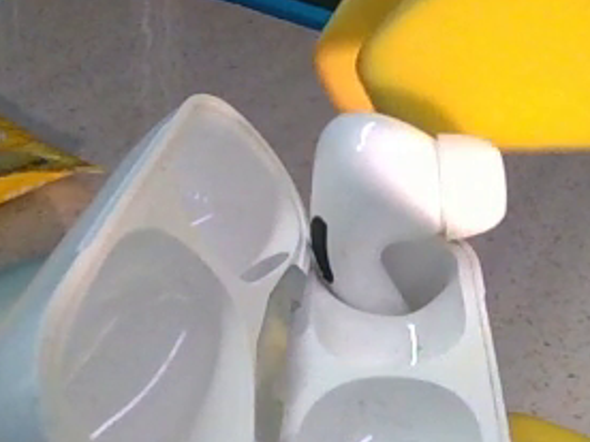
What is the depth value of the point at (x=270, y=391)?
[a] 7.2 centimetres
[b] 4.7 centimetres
a
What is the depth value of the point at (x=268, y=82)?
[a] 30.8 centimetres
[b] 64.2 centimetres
b
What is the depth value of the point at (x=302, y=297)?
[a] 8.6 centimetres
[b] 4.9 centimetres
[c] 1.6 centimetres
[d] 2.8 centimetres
a
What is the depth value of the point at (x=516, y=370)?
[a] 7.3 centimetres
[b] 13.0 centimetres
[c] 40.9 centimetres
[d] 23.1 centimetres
c
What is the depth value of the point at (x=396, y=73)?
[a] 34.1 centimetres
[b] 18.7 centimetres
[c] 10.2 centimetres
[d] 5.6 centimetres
c
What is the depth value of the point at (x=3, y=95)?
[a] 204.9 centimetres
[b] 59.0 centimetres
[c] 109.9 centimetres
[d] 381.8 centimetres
b
